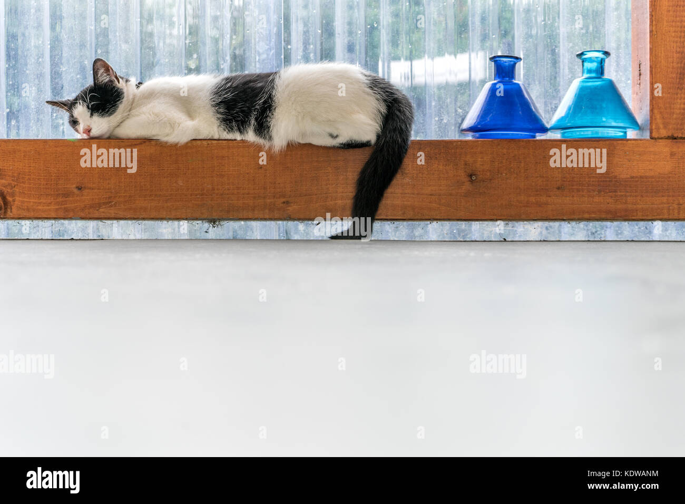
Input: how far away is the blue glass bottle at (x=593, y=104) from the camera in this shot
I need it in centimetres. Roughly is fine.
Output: approx. 73 centimetres
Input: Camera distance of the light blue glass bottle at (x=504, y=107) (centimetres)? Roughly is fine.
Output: approx. 74 centimetres
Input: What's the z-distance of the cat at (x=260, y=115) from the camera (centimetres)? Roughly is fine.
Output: approx. 73 centimetres
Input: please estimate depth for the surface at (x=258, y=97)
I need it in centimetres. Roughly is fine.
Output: approx. 74 centimetres
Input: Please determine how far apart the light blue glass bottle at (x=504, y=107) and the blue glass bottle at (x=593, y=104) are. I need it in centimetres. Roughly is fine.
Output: approx. 11 centimetres
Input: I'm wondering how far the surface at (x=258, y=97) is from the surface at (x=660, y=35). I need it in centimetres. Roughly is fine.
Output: approx. 50 centimetres
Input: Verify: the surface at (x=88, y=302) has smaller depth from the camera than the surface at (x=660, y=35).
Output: no
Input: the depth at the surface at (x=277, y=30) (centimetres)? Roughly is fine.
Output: approx. 82 centimetres
